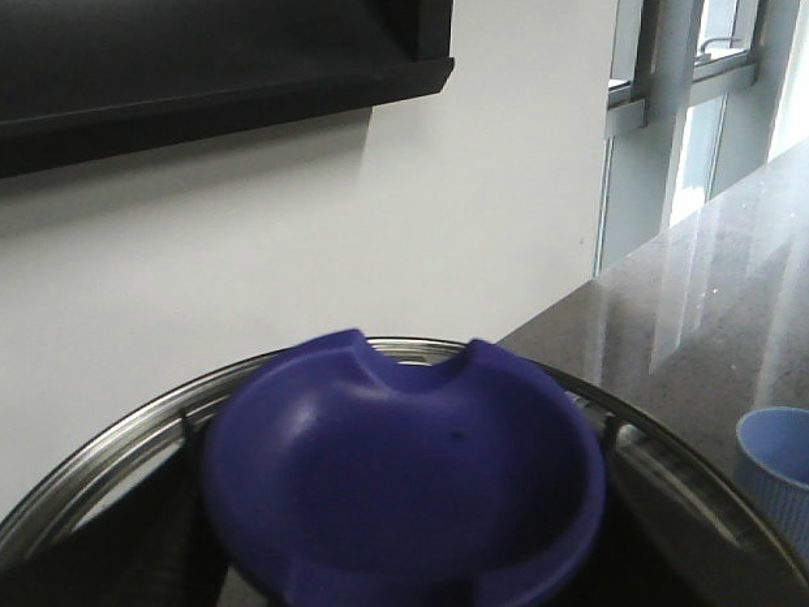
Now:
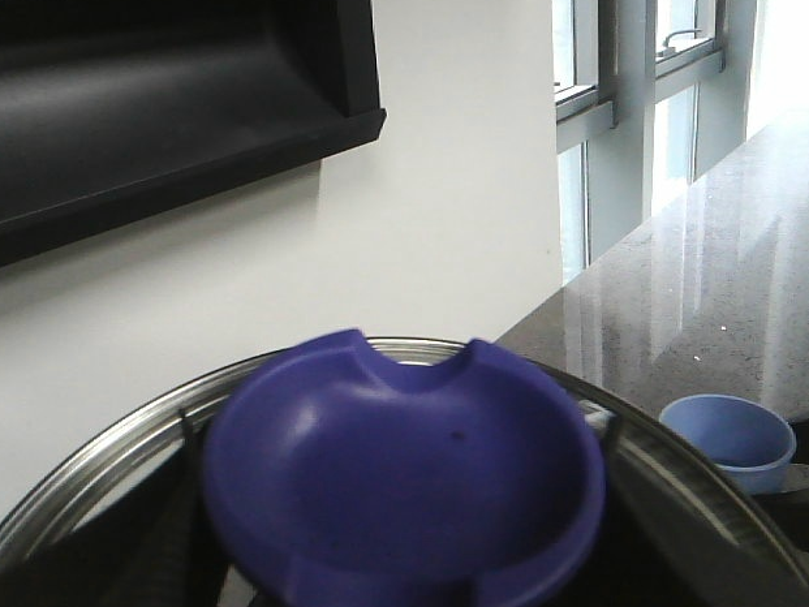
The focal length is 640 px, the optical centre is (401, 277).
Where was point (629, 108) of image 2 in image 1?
[662, 109]
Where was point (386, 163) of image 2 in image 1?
[436, 125]
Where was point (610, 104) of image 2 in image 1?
[642, 103]
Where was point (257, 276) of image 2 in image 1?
[290, 228]
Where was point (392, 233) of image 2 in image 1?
[433, 201]
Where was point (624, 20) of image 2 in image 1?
[668, 17]
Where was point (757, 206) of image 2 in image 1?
[792, 221]
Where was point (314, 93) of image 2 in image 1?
[381, 29]
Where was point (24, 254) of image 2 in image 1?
[50, 162]
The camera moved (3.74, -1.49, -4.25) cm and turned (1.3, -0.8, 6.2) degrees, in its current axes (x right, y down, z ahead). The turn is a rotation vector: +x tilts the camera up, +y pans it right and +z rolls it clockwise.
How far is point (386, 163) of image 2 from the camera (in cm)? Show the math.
In image 1: (436, 125)
Lens distortion: small
Corrected for the turn = (436, 125) rotated by (-1.3, 0.8, -6.2) degrees = (429, 137)
Shift in x = 429 - 386 = 43 px
Pixels from centre = 429 - 401 = 28 px
Depth = (focal length · move right - pixels from centre · move ahead) / shift = (640 · 3.74 - 28 · (-4.25)) / 43 = (2393.6 - (-119)) / 43 = 2512.6 / 43 = 58.4 cm
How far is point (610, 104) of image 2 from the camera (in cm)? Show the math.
In image 1: (642, 103)
Lens distortion: small
Corrected for the turn = (642, 103) rotated by (-1.3, 0.8, -6.2) degrees = (631, 92)
Shift in x = 631 - 610 = 21 px
Pixels from centre = 631 - 401 = 230 px
Depth = (focal length · move right - pixels from centre · move ahead) / shift = (640 · 3.74 - 230 · (-4.25)) / 21 = (2393.6 - (-977.5)) / 21 = 3371.1 / 21 = 160.5 cm
